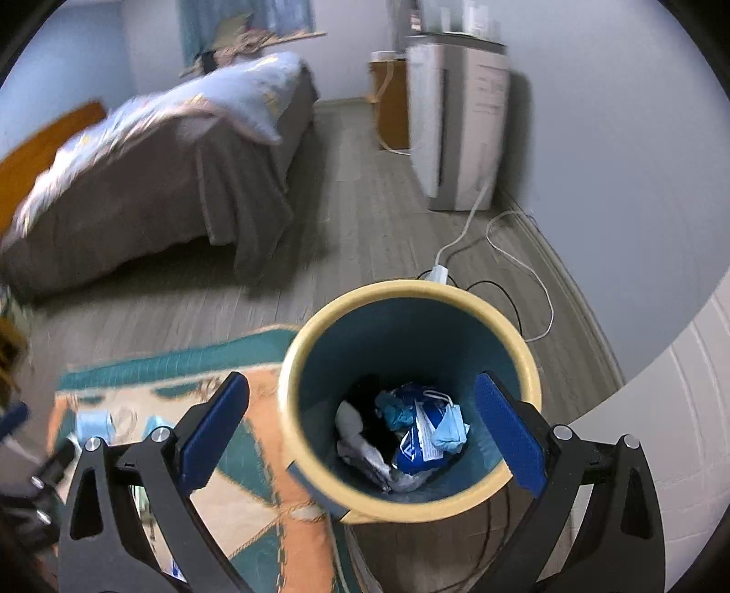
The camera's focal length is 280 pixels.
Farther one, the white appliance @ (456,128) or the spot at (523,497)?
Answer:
the white appliance @ (456,128)
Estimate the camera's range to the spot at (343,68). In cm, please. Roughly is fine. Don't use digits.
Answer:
two hundred fourteen centimetres
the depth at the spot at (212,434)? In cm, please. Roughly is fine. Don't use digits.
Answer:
seven centimetres
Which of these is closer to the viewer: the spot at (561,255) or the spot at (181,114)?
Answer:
the spot at (181,114)
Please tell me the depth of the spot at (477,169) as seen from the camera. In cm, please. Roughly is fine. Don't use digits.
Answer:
seventy-eight centimetres
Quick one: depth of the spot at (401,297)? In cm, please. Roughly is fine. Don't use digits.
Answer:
thirty-three centimetres
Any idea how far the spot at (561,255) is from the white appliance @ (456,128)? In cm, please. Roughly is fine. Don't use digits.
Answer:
forty-seven centimetres
